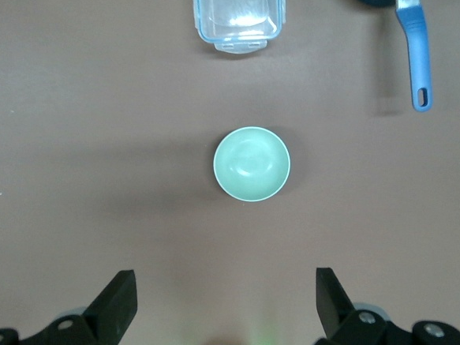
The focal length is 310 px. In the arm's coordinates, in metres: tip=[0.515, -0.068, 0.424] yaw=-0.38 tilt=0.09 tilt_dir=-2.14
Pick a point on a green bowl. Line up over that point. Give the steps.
Green bowl: pixel (252, 158)
Spot straight below the gripper: (242, 149)
Gap right in the picture ≈ 0.021 m
Gap up in the picture ≈ -0.017 m
Picture right, in the arm's axes = (cos(yaw), sin(yaw)) = (cos(-0.38), sin(-0.38)) = (0.929, -0.371)
Picture up, in the arm's axes = (-sin(yaw), cos(yaw)) = (0.371, 0.929)
Move = gap right × picture right + gap up × picture up = 0.021 × (0.929, -0.371) + (-0.017) × (0.371, 0.929) = (0.013, -0.024) m
Goal = tip + move = (0.515, -0.068) + (0.013, -0.024) = (0.528, -0.092) m
Length of the move = √(0.013² + (-0.024)²) = 0.027 m
Lined up to begin with (within 0.02 m)? 0.027 ≥ 0.02, so no
